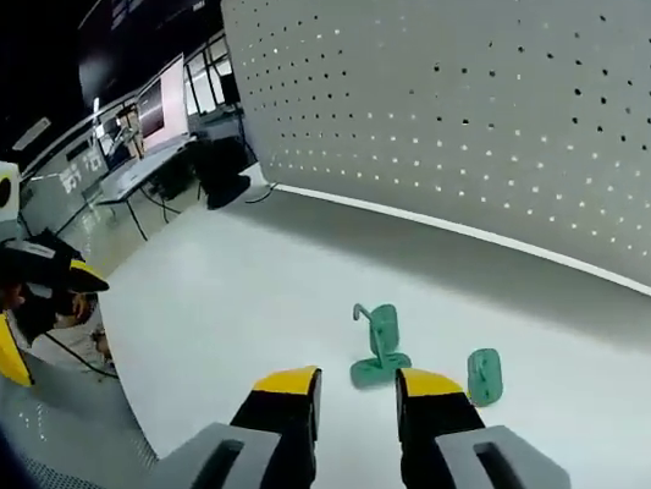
- 3D distance between the spot at pixel column 192, row 396 and the spot at pixel column 450, row 174: 32.9cm.
- the spot at pixel column 409, row 390 observed depth: 8.2cm.
- the spot at pixel column 165, row 73 observed depth: 50.5cm.
- spatial distance the spot at pixel column 298, row 216 to the spot at pixel column 165, row 73: 62.7cm.
- measured depth of the spot at pixel column 539, row 193: 17.8cm.
